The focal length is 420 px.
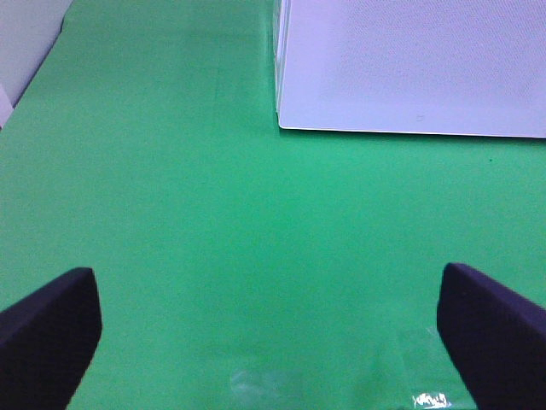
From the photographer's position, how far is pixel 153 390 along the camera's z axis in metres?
0.344

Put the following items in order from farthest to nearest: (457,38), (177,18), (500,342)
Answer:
1. (177,18)
2. (457,38)
3. (500,342)

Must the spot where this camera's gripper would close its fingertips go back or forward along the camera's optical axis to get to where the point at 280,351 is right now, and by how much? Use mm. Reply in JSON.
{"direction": "forward", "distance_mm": 249}

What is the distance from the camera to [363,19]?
1.473 ft

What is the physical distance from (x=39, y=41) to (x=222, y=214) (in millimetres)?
443

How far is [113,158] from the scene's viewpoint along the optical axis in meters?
0.520

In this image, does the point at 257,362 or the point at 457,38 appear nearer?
the point at 257,362

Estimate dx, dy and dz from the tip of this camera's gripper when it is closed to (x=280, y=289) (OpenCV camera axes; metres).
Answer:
(0.009, 0.069, 0.290)

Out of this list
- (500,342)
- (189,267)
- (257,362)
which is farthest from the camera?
(189,267)

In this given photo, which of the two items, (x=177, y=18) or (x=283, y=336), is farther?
(x=177, y=18)

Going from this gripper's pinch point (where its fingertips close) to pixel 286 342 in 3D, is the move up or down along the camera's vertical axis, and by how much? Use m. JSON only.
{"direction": "down", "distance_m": 0.107}

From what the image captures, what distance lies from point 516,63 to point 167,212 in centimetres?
43.7

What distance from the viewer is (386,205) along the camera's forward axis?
492 millimetres

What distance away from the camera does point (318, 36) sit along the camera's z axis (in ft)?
1.512

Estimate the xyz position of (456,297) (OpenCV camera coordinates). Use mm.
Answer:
(49, 29, 112)

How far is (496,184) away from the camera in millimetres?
524

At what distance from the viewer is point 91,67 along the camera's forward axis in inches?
25.54

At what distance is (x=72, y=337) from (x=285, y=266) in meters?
0.333

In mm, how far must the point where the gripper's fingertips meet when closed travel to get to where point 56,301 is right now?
55

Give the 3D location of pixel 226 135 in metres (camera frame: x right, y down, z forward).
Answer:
(-0.060, -0.068, 0.559)

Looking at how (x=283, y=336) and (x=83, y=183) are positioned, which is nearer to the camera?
(x=283, y=336)

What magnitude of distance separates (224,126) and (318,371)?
334mm

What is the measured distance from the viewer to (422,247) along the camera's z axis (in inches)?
17.87

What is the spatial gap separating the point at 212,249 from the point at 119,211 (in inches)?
4.57

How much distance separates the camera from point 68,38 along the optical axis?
0.702 metres

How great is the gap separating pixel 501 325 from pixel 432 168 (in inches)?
18.61

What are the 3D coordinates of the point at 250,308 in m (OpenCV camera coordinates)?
(-0.020, 0.115, 0.396)
